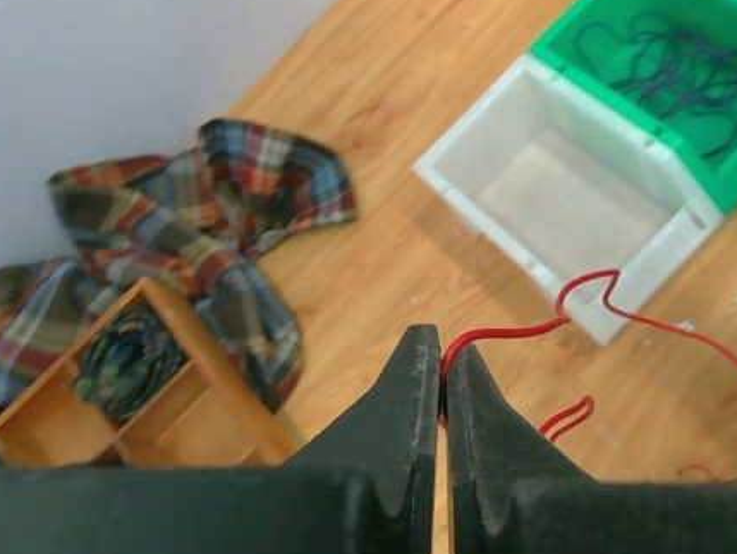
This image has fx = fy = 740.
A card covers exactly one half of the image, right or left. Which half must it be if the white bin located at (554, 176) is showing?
left

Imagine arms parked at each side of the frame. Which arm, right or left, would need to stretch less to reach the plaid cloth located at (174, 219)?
left

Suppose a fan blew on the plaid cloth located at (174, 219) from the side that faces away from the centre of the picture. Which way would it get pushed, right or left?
right

